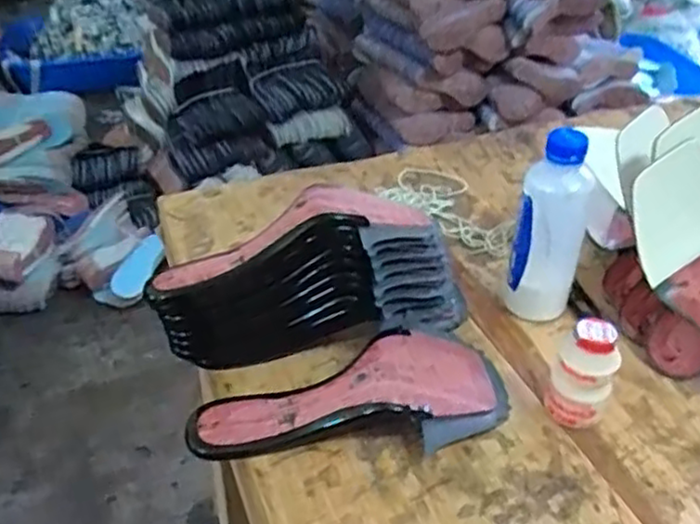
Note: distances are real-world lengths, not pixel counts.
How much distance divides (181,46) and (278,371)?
155.8cm

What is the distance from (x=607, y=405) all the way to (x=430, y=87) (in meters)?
1.549

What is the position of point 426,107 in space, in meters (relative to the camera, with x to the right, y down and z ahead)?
(0.225, -0.454, 2.045)

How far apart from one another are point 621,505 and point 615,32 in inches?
93.49

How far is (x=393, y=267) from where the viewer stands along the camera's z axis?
556mm

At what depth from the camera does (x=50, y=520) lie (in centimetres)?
120.5

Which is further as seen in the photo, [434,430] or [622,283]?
[622,283]

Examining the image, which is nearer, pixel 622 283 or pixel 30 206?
pixel 622 283

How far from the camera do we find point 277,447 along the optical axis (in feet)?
1.686

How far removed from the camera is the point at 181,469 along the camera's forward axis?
1.278 metres

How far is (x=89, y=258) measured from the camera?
5.458ft

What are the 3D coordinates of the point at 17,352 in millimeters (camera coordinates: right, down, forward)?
(-714, 194, 1486)

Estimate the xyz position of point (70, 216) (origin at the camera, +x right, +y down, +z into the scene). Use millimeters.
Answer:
(-731, -120, 1812)

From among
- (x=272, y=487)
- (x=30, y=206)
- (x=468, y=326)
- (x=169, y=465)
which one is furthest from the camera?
(x=30, y=206)

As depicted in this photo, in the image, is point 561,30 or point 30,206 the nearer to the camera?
point 30,206

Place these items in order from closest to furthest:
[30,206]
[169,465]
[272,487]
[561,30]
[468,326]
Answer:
[272,487] < [468,326] < [169,465] < [30,206] < [561,30]

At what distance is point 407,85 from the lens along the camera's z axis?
1.959 m

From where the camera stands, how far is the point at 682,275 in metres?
0.599

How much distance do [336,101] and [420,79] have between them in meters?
0.246

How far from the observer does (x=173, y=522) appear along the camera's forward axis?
120.5 centimetres

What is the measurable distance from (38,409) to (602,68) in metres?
1.812

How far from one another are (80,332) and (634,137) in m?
1.309

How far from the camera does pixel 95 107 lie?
7.691ft
